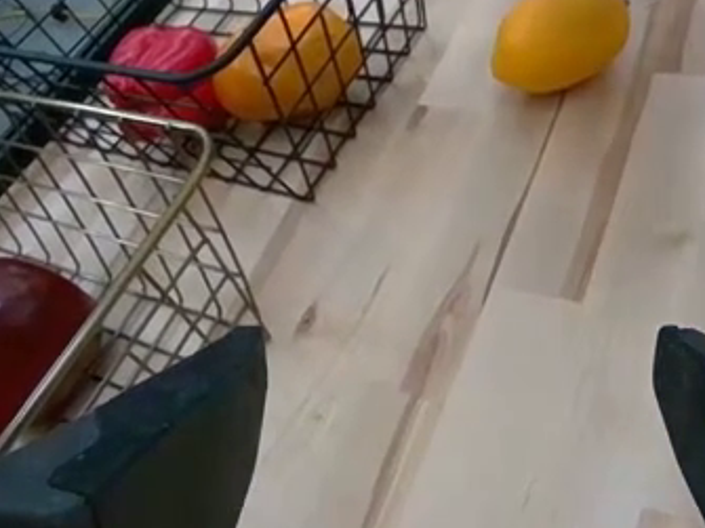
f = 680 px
viewer distance to the point at (459, 419): 294 mm
foreground pick, the point at (598, 463) vs the point at (66, 232): The point at (598, 463)
sensor-to-point at (647, 341) distance: 285 mm
